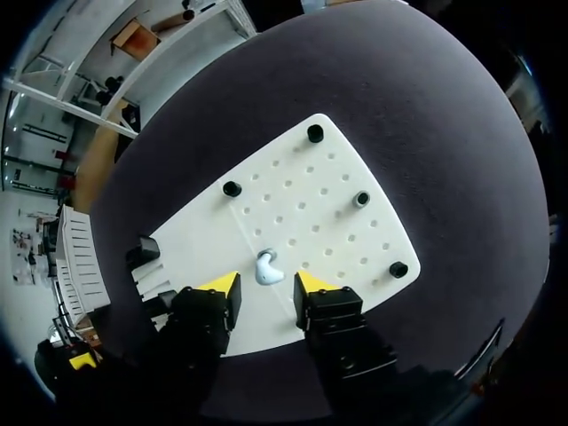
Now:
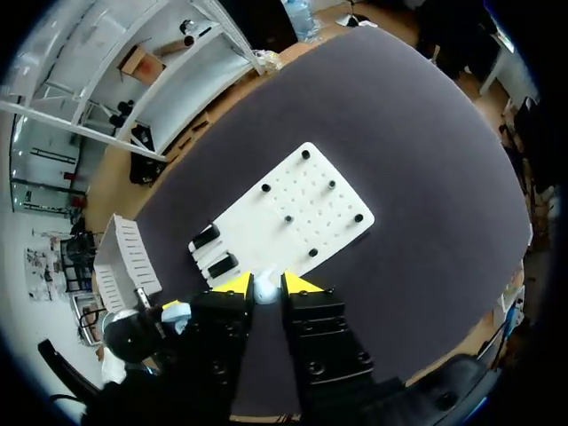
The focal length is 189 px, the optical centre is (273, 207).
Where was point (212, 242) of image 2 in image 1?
[150, 264]
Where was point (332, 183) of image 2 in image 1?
[363, 196]
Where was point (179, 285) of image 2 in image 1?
[125, 305]
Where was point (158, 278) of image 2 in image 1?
[106, 289]
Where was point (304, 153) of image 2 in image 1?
[314, 130]
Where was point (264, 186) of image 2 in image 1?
[230, 186]
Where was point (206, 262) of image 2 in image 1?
[144, 289]
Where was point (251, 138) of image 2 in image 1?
[223, 107]
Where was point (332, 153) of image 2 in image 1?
[360, 139]
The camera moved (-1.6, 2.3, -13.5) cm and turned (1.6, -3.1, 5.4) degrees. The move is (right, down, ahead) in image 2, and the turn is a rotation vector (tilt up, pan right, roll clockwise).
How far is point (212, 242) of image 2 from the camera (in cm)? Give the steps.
Same point in image 1: (150, 264)
Lens distortion: too large to triangulate
Estimated depth: about 32.2 cm
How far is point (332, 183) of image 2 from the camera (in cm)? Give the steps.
Same point in image 1: (363, 196)
Lens distortion: too large to triangulate
Estimated depth: about 25.9 cm
